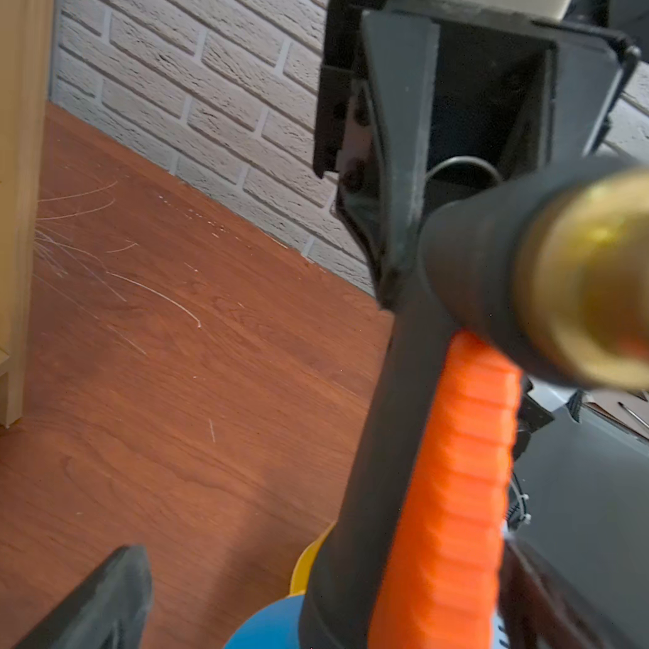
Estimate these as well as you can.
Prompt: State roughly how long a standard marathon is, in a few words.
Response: About 42 kilometres

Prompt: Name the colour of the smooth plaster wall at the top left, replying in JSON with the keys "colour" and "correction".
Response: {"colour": "pale grey-white", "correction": "The wall is not smooth plaster; it has a brick pattern."}

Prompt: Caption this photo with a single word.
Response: Nozzle

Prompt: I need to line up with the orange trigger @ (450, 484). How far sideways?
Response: Right by 2.2cm

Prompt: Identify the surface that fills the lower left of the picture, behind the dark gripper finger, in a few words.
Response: A reddish-brown wood-look surface

